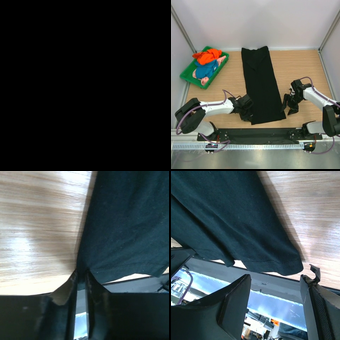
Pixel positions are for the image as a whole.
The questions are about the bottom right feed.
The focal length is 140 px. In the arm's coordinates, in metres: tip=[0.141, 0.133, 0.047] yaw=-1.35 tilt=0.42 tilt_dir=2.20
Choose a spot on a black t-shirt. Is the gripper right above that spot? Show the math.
Black t-shirt: at (225, 215)
Where the gripper would land: (285, 252)
Offset right in the picture ≈ -0.068 m
Offset up in the picture ≈ 0.033 m
Picture right, in the arm's axes = (cos(yaw), sin(yaw)) = (cos(-1.35), sin(-1.35)) = (0.219, -0.976)
Picture up, in the arm's axes = (-sin(yaw), cos(yaw)) = (0.976, 0.219)
Move = offset right × picture right + offset up × picture up = -0.068 × (0.219, -0.976) + 0.033 × (0.976, 0.219) = (0.017, 0.074) m
Goal = tip + move = (0.141, 0.133) + (0.017, 0.074) = (0.158, 0.207) m
Distance to move = √(0.017² + 0.074²) = 0.076 m
Lined up (within 0.02 m)? 0.076 ≥ 0.02, so no
